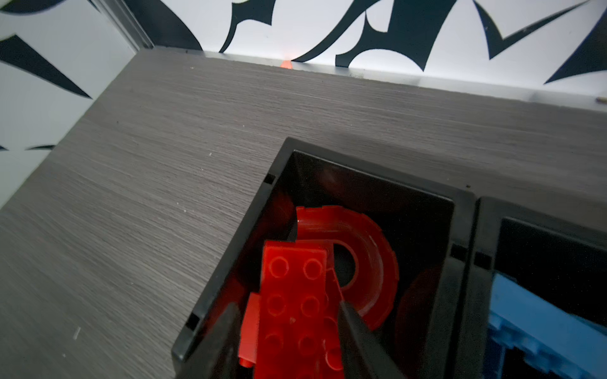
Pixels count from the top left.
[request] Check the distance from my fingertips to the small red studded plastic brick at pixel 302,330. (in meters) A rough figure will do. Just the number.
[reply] 0.01
